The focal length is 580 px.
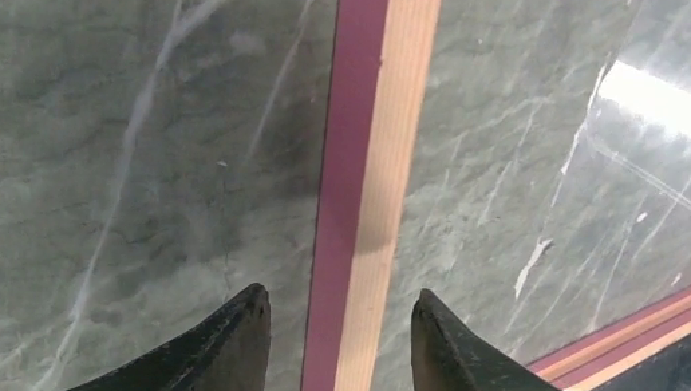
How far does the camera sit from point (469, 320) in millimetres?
253

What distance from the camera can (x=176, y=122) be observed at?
137mm

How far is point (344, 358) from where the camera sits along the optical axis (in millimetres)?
182

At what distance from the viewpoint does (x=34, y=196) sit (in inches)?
5.03

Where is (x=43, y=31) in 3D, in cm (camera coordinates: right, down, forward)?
(-5.8, -3.1, 11.4)

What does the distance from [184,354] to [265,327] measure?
0.041 meters

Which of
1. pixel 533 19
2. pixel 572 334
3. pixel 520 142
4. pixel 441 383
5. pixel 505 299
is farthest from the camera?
pixel 572 334

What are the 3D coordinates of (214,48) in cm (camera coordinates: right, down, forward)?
(-2.9, -3.3, 13.4)

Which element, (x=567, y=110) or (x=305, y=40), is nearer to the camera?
(x=305, y=40)

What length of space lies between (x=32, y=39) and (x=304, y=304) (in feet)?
0.365

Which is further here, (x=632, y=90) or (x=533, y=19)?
(x=632, y=90)

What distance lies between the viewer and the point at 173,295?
0.525 feet

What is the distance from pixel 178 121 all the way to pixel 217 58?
0.056 feet

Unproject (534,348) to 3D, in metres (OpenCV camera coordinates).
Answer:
(0.102, 0.083, 0.303)

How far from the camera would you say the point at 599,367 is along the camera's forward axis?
32.5 cm

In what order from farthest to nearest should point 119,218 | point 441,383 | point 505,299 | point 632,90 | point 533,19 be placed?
1. point 505,299
2. point 632,90
3. point 533,19
4. point 119,218
5. point 441,383

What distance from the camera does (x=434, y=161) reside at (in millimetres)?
191

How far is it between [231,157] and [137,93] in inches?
1.14

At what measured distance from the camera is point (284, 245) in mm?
173

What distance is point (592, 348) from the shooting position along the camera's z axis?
32.9cm

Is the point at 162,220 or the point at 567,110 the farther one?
the point at 567,110

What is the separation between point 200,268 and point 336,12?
7.7 centimetres

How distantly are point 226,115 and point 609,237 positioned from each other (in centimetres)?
22.2
